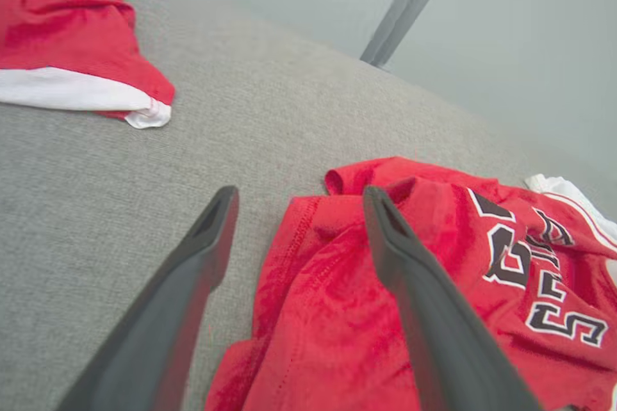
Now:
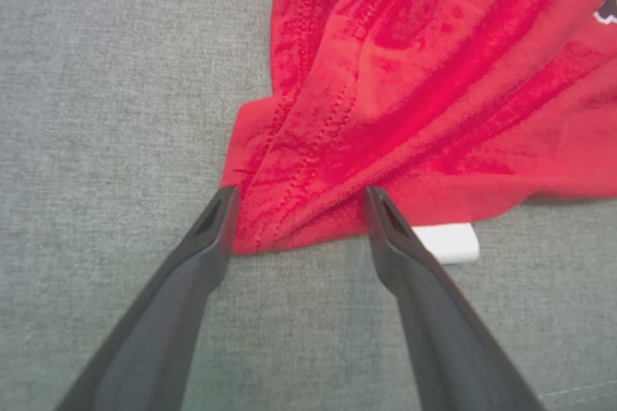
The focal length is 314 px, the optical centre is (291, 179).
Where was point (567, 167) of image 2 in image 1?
hidden
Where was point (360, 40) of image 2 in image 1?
[315, 289]
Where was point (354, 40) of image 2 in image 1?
[311, 289]
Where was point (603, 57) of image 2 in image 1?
[480, 311]
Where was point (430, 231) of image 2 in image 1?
out of view
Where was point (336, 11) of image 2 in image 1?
[302, 271]
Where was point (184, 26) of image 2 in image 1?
hidden
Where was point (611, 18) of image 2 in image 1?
[494, 277]
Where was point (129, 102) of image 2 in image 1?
hidden
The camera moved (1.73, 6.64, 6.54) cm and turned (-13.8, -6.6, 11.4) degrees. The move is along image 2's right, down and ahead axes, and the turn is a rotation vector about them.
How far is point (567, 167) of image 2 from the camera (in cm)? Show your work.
In image 1: hidden, so can't triangulate
Estimated depth ≈ 12.1 cm
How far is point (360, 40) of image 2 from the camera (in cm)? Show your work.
In image 1: (315, 289)
Lens distortion: small
With the camera's turn undone = (315, 289) rotated by (13.8, 6.6, -11.4) degrees = (363, 201)
Shift in y = 201 − 40 = 161 px
Pixels from centre = 201 − 179 = 22 px
Depth = (focal length × move down − pixels from centre × move ahead) ÷ shift = (314 × 6.64 − 22 × 6.54) ÷ 161 = (2084.96 − 143.88) ÷ 161 = 1941.08 ÷ 161 = 12.1 cm
